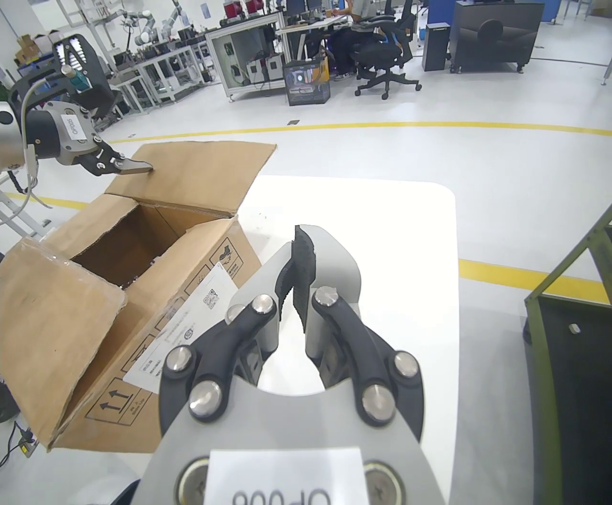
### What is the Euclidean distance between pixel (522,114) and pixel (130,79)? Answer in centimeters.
Approximately 573.6 cm.

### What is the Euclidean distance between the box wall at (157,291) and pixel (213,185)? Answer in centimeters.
Approximately 14.4 cm.

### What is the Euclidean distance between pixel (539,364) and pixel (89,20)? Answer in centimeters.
Approximately 716.4 cm.

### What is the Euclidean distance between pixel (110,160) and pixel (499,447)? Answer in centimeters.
Approximately 112.6 cm.

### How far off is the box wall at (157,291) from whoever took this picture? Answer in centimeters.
Approximately 22.3 cm.

